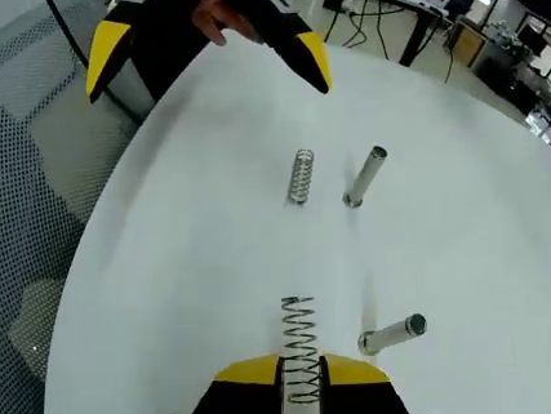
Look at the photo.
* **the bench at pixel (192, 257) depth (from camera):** 7 in
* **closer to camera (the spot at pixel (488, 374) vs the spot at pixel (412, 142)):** the spot at pixel (488, 374)
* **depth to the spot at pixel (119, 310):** 6 in
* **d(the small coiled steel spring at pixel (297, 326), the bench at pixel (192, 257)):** 3 in
